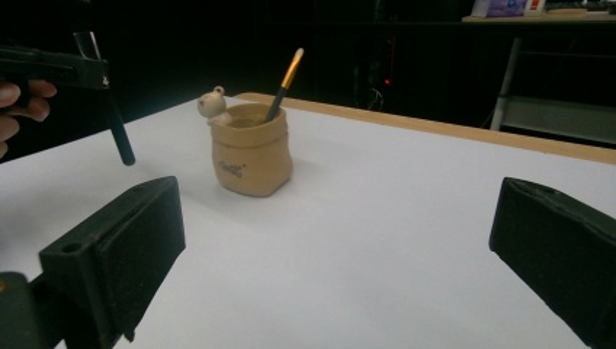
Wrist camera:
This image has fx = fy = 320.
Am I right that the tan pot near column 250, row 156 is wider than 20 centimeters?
no
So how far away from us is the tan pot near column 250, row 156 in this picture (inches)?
11.8 inches
